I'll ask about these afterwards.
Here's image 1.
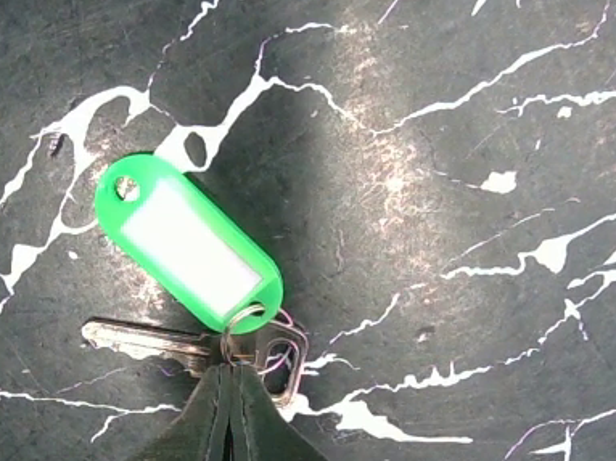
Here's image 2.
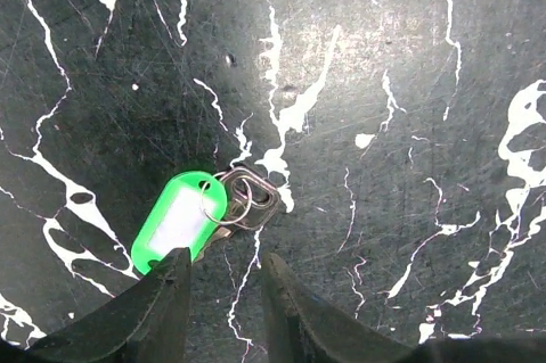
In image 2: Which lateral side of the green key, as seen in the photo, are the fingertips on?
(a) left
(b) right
b
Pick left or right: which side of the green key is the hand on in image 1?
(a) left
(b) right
b
